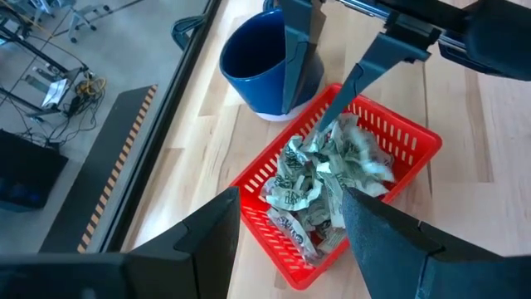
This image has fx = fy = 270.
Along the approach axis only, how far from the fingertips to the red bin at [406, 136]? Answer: It's 4.4in.
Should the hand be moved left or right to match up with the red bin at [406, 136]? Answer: Right for the red bin at [406, 136].
